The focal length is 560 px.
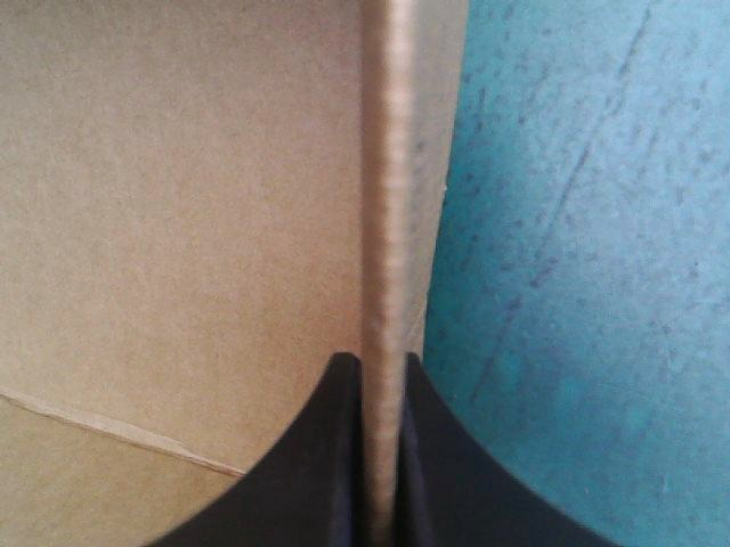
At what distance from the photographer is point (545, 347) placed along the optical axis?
202 millimetres

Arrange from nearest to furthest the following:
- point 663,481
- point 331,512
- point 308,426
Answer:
point 331,512, point 308,426, point 663,481

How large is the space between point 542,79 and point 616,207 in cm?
5.6

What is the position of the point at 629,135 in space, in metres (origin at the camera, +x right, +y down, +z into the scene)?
(0.094, -0.040, 0.202)

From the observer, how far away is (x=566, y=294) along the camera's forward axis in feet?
0.665

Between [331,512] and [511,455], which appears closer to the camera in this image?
[331,512]

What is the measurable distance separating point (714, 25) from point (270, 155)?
0.527 ft

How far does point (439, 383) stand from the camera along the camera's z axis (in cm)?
21.2

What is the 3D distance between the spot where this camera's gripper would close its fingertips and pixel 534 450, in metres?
0.104

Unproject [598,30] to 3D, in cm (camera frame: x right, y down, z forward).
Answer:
(8.7, -8.0, 21.0)

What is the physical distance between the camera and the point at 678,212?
195mm

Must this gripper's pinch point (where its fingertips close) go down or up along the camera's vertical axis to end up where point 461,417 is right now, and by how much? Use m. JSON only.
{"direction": "down", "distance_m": 0.031}

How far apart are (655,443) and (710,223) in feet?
0.248

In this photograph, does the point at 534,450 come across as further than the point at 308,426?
Yes

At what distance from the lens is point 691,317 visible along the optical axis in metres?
0.189

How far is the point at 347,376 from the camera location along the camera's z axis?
0.345ft

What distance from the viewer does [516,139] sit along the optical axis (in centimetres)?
21.5

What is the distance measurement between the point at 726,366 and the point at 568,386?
49 millimetres

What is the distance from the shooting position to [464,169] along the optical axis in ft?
0.720

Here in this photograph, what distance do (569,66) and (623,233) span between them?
65 mm

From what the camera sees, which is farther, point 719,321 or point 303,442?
point 719,321

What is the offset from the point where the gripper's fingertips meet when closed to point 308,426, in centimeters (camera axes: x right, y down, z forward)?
(-1.0, -0.4, -3.4)

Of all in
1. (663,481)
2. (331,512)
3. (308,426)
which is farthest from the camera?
(663,481)

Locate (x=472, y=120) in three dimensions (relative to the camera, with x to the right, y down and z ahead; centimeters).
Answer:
(4.3, -5.0, 22.1)

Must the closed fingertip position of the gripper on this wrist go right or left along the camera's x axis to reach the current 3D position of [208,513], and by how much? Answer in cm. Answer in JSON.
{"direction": "left", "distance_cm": 1.9}

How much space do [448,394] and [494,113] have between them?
109mm

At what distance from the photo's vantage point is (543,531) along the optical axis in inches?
2.41
